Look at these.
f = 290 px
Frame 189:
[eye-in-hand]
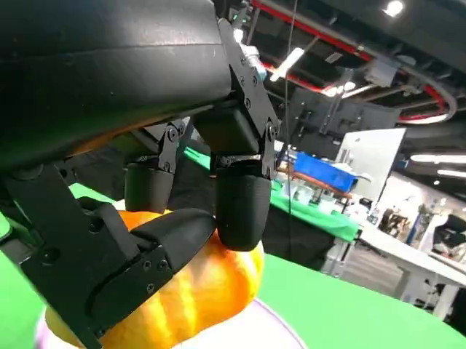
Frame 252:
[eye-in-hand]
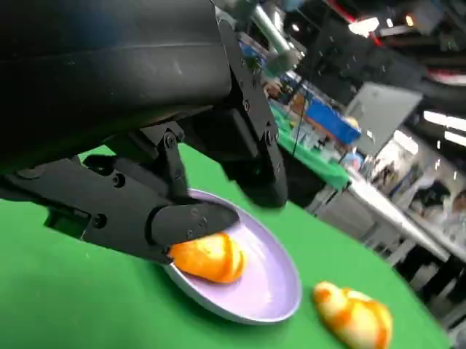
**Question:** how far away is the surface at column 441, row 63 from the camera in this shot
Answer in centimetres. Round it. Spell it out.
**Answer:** Four hundred fifty-one centimetres.

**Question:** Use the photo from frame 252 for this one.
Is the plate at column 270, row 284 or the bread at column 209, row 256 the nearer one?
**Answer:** The bread.

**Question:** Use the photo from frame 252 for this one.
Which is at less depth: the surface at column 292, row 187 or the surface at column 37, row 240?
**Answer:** The surface at column 37, row 240.

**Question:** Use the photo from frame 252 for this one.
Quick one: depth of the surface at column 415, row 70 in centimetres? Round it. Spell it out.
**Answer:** Two hundred six centimetres.

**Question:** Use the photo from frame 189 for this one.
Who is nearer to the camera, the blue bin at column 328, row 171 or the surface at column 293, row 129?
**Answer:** The blue bin at column 328, row 171.

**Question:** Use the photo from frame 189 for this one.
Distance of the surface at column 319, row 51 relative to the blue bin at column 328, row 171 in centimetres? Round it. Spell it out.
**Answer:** Four hundred fifty-nine centimetres.

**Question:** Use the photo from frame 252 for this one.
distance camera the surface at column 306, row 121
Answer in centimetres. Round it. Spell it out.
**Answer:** One hundred twenty centimetres.

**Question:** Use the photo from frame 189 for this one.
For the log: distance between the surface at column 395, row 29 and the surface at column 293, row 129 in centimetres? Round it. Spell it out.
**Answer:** One hundred ninety-nine centimetres.

